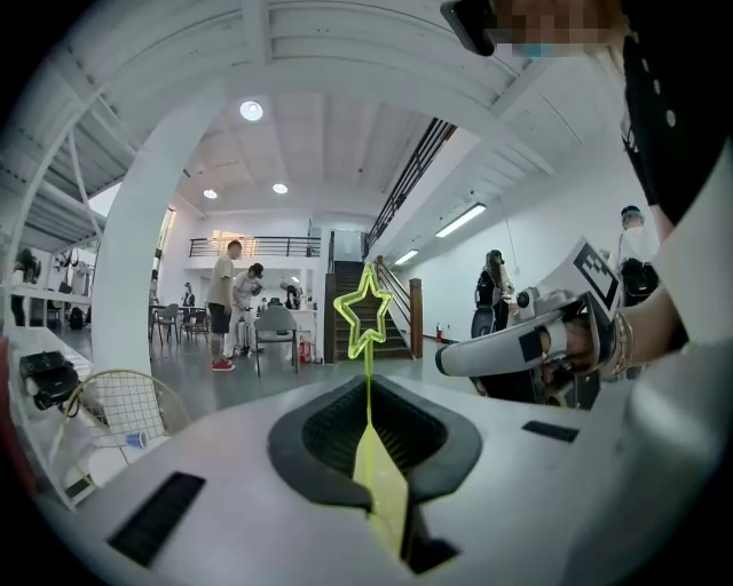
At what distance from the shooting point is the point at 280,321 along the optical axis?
5.839 feet

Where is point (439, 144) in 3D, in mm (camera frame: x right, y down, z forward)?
(1087, -2225, 2020)

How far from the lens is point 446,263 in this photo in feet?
12.330

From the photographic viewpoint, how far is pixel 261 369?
1.902 meters

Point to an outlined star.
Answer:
[363,308]

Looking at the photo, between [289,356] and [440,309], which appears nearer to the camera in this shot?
[289,356]

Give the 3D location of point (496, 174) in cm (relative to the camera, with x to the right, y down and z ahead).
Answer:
(181.2, -164.9, 179.9)

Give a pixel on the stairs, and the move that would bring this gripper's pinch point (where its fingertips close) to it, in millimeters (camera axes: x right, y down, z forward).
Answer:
(391, 337), offset (433, 782, 2984)

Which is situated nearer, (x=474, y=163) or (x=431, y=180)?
(x=474, y=163)

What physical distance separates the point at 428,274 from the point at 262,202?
6.416m

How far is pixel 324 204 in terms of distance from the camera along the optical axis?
6.066m

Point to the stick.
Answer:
(369, 396)

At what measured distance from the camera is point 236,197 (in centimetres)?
515.8

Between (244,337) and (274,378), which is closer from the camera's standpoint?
(274,378)

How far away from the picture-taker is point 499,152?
143.2 centimetres

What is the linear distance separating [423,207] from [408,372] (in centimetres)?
246.8

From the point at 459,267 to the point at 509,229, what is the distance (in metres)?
1.287

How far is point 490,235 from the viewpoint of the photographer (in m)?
2.520

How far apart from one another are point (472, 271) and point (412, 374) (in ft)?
7.451

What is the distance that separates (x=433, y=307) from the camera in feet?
13.930
